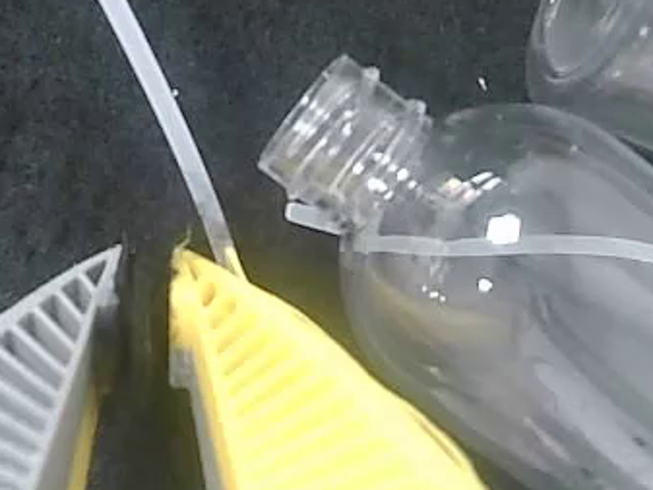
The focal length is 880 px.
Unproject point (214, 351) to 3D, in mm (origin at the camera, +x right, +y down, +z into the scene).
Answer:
(-14, 13, 111)

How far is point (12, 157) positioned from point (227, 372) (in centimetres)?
5.2

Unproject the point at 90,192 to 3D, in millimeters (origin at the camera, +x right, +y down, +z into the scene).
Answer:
(-36, -8, 133)

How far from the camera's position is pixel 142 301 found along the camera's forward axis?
13.6cm

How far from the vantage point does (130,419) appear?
136mm

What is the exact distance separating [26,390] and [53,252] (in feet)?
0.117

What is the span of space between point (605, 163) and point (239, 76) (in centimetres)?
5.4

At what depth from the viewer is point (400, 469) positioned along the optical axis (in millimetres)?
93

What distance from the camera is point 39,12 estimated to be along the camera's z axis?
0.131m

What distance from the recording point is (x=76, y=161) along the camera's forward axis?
133 mm

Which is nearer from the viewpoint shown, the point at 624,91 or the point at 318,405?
the point at 318,405

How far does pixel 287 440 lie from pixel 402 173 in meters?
0.042

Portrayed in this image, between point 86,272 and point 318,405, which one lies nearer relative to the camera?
point 318,405

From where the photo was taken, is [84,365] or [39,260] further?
[39,260]

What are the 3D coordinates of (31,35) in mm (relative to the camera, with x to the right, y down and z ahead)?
(-46, -32, 131)

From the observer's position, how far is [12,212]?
131 mm

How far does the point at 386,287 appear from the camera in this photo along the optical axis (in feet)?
0.410

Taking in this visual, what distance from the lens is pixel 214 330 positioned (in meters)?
0.114

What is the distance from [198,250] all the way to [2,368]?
4.0 cm

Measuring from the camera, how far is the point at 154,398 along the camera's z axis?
13.6 cm

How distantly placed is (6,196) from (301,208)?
0.045m
